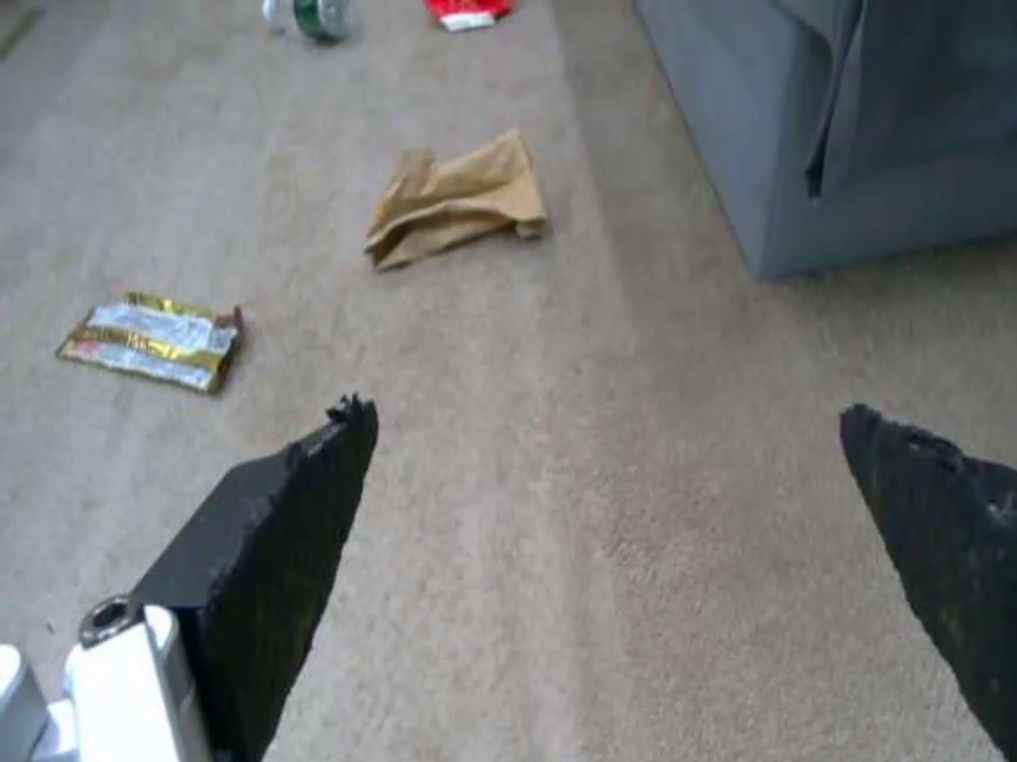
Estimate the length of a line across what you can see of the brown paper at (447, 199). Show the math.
Real span ≈ 16.0 cm
Edge pixels: (375, 215), (535, 180)
Span in pixels = √((535 - 375)² + (215 - 180)²) = 164 px
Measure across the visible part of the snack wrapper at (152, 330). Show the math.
Real span ≈ 7.7 cm
Edge pixels: (142, 374), (160, 298)
Span in pixels = √((160 - 142)² + (374 - 298)²) = 78 px
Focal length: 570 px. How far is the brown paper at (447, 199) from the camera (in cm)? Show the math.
Depth = focal length · real span / span in pixels = 570 · 16.0 / 164 = 55.6 cm
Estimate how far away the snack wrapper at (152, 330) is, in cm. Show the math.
Depth = focal length · real span / span in pixels = 570 · 7.7 / 78 = 56.3 cm
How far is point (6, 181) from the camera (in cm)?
76.6
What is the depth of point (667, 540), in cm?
40.0
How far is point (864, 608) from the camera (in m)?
0.362
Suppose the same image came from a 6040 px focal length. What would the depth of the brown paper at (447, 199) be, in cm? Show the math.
Depth = focal length · real span / span in pixels = 6040 · 16.0 / 164 = 589.3 cm
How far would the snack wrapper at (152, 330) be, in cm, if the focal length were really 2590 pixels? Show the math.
Depth = focal length · real span / span in pixels = 2590 · 7.7 / 78 = 255.7 cm
